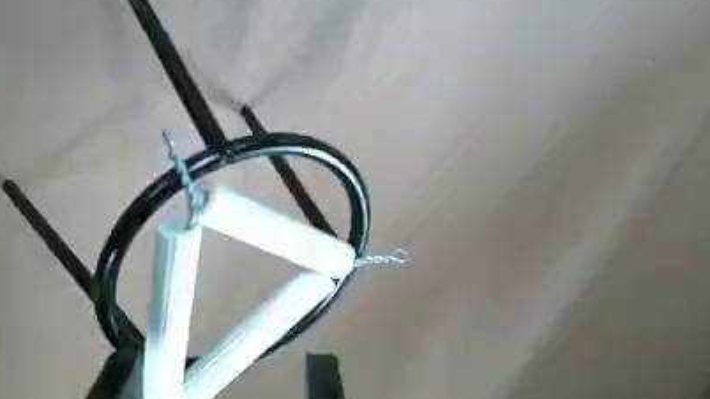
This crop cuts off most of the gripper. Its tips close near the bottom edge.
the white clay triangle at (262, 233) lateral displacement relative to the gripper ... right: 0.8 cm
the white clay triangle at (262, 233) offset from the jaw tips along pointing direction ... 2.0 cm
Up or down in image to aim the fingers at the white clay triangle at (262, 233) ... up
